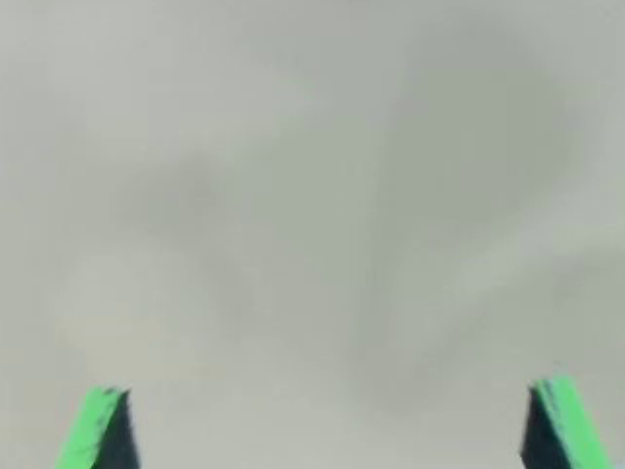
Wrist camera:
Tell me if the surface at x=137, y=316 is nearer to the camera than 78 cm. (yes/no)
yes
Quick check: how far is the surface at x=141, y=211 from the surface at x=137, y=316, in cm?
My estimate is 5.5 cm.
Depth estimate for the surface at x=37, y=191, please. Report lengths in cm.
That's 34.9 cm.
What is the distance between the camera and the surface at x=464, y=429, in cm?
I'd estimate 39.9 cm.
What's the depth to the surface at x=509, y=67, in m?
It's roughly 0.434 m from the lens.
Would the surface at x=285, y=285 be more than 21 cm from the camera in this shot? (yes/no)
yes
